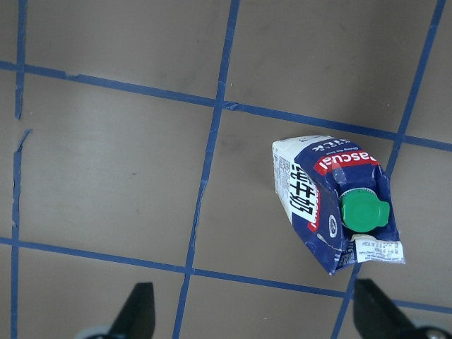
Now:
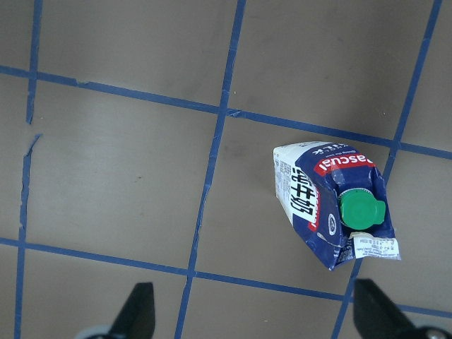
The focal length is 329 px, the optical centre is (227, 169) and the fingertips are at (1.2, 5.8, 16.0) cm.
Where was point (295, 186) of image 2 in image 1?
[294, 184]
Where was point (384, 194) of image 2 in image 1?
[388, 194]
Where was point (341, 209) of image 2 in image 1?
[342, 210]
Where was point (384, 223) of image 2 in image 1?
[388, 225]
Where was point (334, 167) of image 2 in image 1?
[335, 165]
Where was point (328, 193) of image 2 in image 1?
[329, 194]
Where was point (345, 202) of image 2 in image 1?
[347, 203]
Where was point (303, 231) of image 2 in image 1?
[302, 231]
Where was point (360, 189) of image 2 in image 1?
[363, 189]
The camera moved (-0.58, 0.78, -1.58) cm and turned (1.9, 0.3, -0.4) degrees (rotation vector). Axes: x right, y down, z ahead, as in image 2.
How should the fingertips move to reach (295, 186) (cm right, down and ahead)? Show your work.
In image 1: (294, 184)
Lens distortion: small
Corrected for the turn = (294, 184) rotated by (-1.9, -0.3, 0.4) degrees = (292, 195)
Parallax in y = 195 - 186 = 9 px, too small to triangulate
Estimated depth ≈ 33.9 cm
Right of the camera = (x - centre x) · depth / focal length = (295 - 227) · 33.9 / 329 = 7.0 cm
Down from the camera = (y - centre y) · depth / focal length = (186 - 169) · 33.9 / 329 = 1.8 cm
From the fingertips = (right, down, depth) - fingertips = (7.0, 1.8, 33.9) - (1.2, 5.8, 16.0) = (5.8, -4.0, 17.9) cm
Would the fingertips close on that exact spot? no
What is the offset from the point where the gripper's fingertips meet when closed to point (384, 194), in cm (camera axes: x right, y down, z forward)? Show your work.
In image 1: (388, 194)
Lens distortion: small
Corrected for the turn = (388, 194) rotated by (-1.9, -0.3, 0.4) degrees = (386, 206)
Parallax in y = 206 - 194 = 12 px
Pixels from centre = 206 - 169 = 37 px
Depth = (focal length · move down - pixels from centre · move ahead) / parallax = (329 · 0.78 - 37 · (-1.58)) / 12 = (256.62 - (-58.46)) / 12 = 315.08 / 12 = 26.3 cm
Right of the camera = (x - centre x) · depth / focal length = (384 - 227) · 26.3 / 329 = 12.6 cm
Down from the camera = (y - centre y) · depth / focal length = (194 - 169) · 26.3 / 329 = 2.0 cm
From the fingertips = (right, down, depth) - fingertips = (12.6, 2.0, 26.3) - (1.2, 5.8, 16.0) = (11.4, -3.8, 10.3) cm
Would the fingertips close on that exact spot? no
